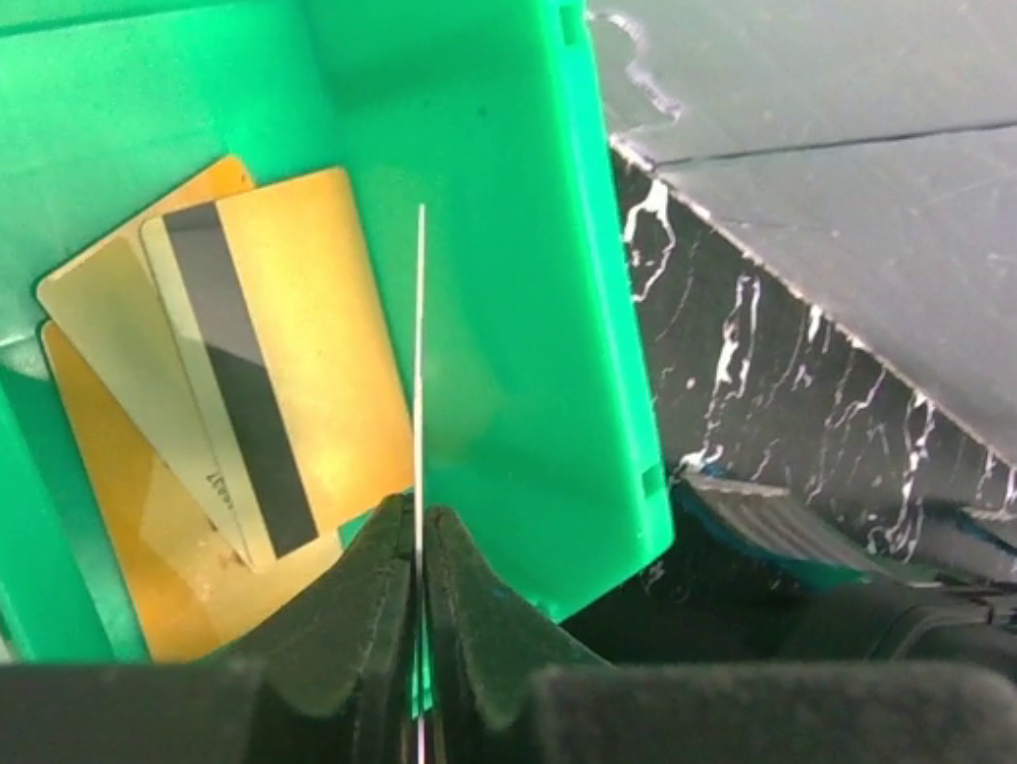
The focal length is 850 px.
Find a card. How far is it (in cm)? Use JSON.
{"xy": [258, 256], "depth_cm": 18.9}
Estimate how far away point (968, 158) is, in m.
0.202
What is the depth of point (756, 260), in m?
0.304
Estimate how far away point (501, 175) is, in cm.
16.0
